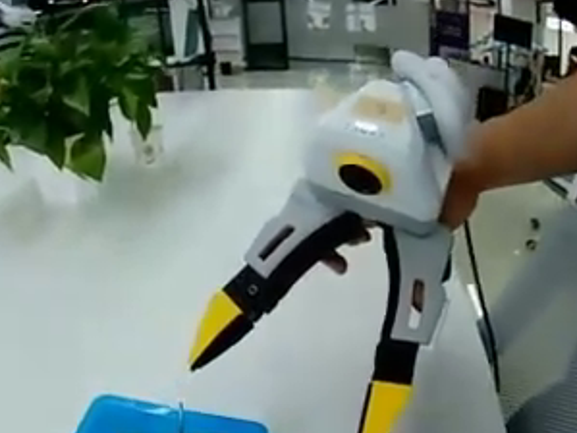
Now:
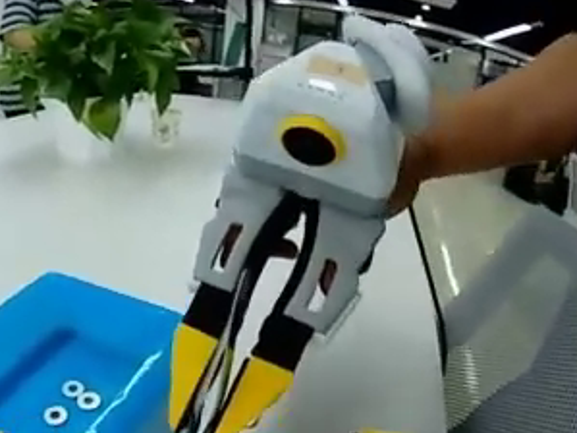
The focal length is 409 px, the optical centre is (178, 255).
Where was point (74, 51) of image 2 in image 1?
[40, 92]
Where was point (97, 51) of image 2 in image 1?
[66, 89]
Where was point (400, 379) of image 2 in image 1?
[462, 408]
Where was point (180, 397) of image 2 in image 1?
out of view
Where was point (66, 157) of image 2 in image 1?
[52, 202]
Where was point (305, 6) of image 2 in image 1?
out of view
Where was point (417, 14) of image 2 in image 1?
out of view
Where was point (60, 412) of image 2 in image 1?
out of view
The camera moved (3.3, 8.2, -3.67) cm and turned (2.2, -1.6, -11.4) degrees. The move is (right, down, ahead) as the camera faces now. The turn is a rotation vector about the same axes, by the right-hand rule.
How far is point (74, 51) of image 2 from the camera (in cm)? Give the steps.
In image 1: (40, 92)
Lens distortion: too large to triangulate
Estimated depth ≈ 59.6 cm
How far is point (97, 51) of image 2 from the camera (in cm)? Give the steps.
In image 1: (66, 89)
Lens distortion: too large to triangulate
Estimated depth ≈ 58.5 cm
